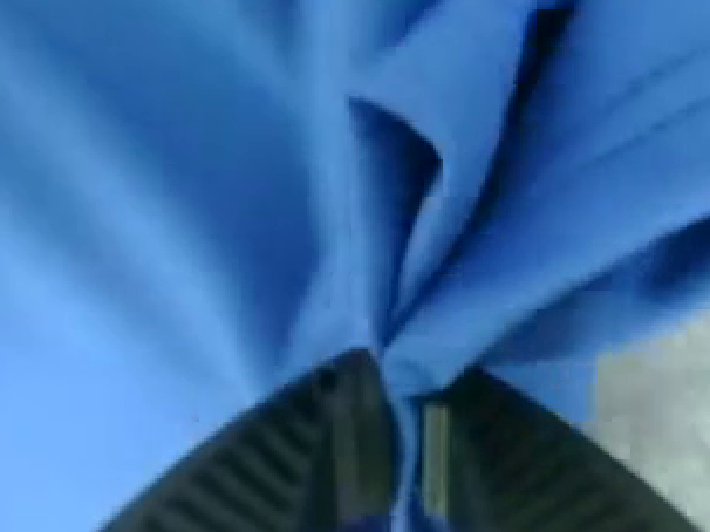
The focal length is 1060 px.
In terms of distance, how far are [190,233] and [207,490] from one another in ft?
0.200

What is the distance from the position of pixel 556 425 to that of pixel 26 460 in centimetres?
9.8

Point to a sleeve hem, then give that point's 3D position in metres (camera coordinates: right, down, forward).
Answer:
(697, 200), at (0.039, -0.007, 0.118)

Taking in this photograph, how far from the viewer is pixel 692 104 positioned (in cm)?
12.2

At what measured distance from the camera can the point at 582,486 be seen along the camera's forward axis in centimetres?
10.5

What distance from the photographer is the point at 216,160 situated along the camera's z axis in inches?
6.28

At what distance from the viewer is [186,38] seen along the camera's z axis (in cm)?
15.6

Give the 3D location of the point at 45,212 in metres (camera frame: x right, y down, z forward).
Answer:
(-0.045, -0.008, 0.162)

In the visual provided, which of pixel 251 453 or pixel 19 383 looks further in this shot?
pixel 19 383

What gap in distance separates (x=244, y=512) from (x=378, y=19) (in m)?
0.069

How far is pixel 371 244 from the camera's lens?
5.19 inches

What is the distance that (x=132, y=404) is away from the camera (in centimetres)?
17.2

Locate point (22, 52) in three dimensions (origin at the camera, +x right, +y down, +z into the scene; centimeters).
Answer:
(-4.8, -3.1, 15.7)

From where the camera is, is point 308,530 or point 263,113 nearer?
point 308,530

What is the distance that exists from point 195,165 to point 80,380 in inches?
1.56

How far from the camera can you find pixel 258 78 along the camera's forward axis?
15.7 cm

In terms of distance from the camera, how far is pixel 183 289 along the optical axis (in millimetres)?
163
